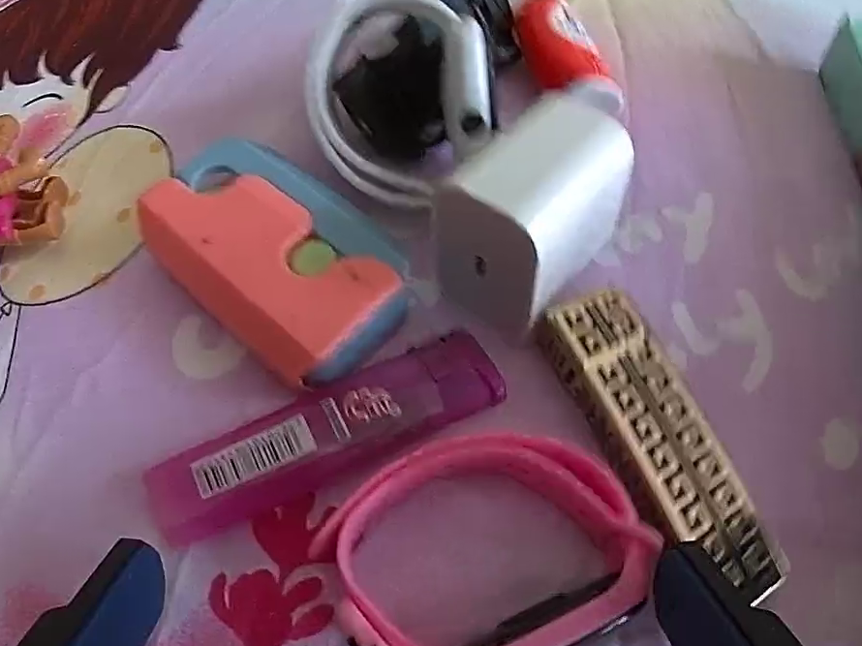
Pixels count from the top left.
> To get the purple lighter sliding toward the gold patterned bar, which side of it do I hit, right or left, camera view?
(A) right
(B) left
(B) left
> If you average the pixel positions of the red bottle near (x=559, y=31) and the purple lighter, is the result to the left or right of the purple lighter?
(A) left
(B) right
(B) right
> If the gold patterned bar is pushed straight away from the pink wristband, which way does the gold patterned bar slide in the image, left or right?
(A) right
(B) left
(A) right
